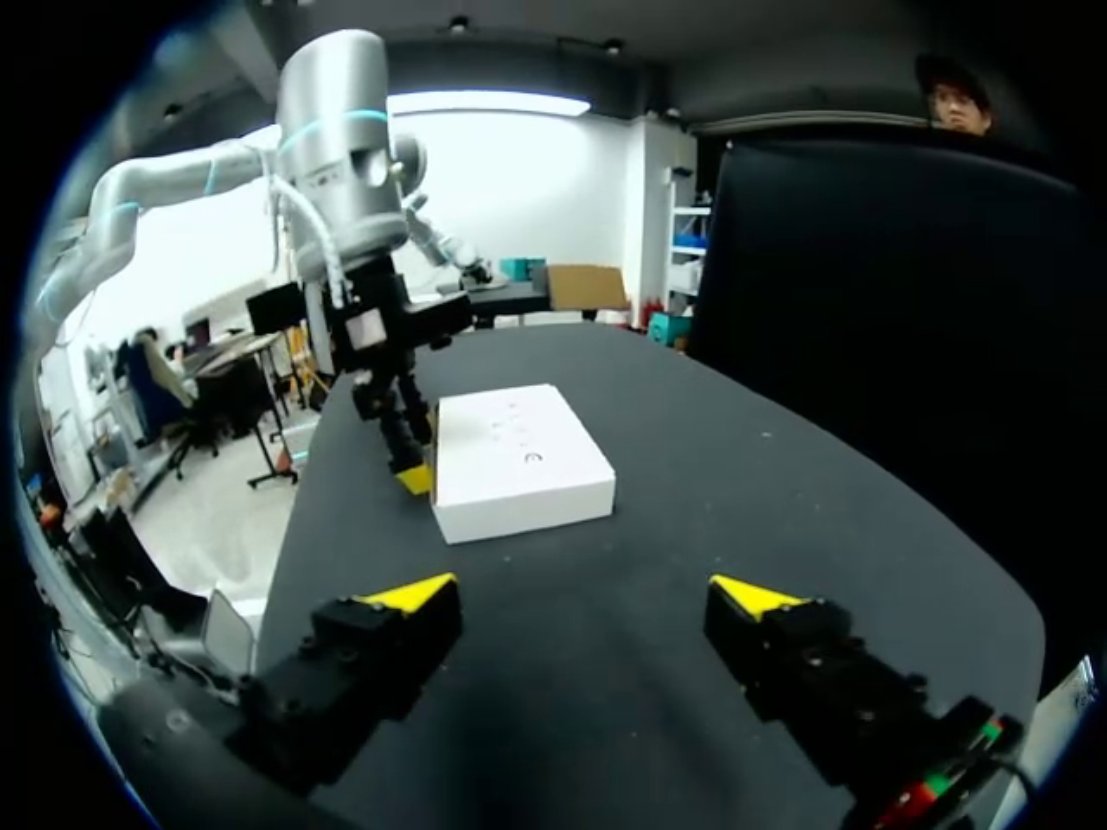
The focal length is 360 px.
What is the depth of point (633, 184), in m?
2.99
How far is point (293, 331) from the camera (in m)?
2.03
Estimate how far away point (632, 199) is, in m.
3.09
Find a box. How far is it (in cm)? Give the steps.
Position in the image: (523, 457)
Edge pixels: (432, 473), (598, 447)
Size in the image = √((598 - 432)² + (473 - 447)²) = 168 px
Actual size ≈ 14.2 cm
Distance from the camera = focal length × actual size / size in the image = 360 × 14.2 / 168 = 30.4 cm
